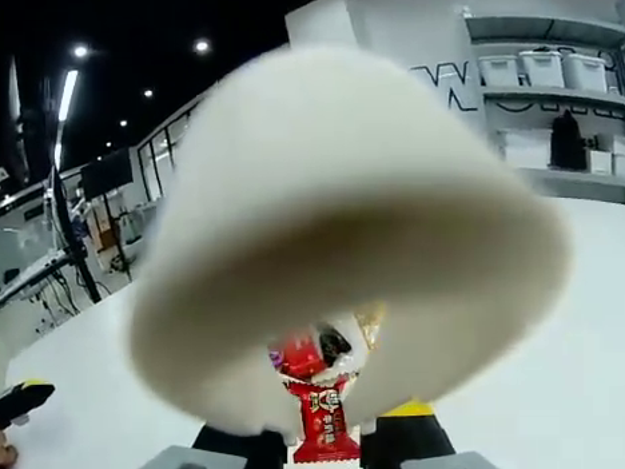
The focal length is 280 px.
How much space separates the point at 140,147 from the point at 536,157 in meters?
6.728

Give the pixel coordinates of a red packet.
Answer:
(323, 421)

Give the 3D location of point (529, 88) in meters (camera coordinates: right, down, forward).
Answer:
(1.329, -0.949, 1.190)

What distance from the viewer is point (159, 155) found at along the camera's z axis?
511.0cm

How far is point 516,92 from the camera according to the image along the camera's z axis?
1294mm

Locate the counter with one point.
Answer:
(624, 365)

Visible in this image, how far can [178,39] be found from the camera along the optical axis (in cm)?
261.9

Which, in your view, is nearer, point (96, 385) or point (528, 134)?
point (96, 385)

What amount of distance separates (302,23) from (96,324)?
2.939 metres

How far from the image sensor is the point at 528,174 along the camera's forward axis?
142.9 cm

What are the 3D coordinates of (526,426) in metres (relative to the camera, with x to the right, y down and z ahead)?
(0.158, 0.137, 0.124)

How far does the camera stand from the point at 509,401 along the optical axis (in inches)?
6.00

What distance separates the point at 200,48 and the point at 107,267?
3.754 m

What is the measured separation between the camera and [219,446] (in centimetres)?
5.7

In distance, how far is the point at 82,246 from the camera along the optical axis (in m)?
0.696

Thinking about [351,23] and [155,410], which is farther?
[351,23]

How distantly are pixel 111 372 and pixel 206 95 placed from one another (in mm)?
4893

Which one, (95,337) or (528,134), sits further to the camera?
(528,134)

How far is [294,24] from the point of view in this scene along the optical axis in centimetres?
227.9
